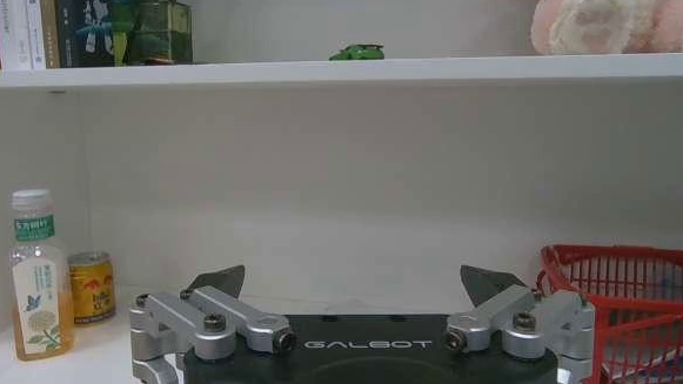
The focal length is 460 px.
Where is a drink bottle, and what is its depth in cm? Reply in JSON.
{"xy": [39, 274], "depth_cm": 54.4}
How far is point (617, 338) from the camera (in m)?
0.463
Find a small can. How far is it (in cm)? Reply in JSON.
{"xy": [92, 287], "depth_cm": 63.1}
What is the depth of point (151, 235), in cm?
76.5
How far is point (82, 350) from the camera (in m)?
0.579
